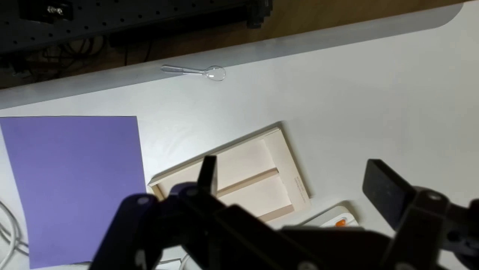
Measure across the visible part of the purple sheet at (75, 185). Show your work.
True size ≈ 25.4 cm
Edges: (19, 193), (143, 176)
Size in pixels = √((143 - 19)² + (193 - 176)²) = 125 px
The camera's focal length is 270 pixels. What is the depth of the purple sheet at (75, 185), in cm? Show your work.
Depth = focal length × true size / size in pixels = 270 × 25.4 / 125 = 54.9 cm
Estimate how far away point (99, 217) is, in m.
0.58
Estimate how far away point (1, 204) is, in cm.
56.1
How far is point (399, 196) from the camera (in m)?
0.13
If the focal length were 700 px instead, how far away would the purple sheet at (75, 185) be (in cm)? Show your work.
Depth = focal length × true size / size in pixels = 700 × 25.4 / 125 = 142.2 cm
